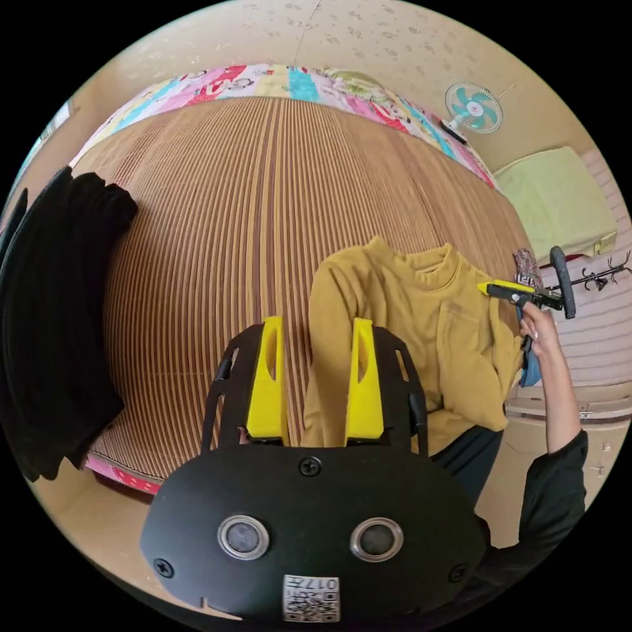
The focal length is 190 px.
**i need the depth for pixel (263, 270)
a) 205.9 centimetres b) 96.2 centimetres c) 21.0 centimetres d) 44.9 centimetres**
c)

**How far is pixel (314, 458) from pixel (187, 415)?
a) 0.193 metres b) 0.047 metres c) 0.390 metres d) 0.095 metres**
a)

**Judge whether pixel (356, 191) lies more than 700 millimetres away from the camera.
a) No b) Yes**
a)

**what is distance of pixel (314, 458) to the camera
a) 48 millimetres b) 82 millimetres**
a)

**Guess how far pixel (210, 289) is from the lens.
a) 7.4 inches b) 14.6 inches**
a)

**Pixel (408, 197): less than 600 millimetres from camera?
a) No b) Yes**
b)

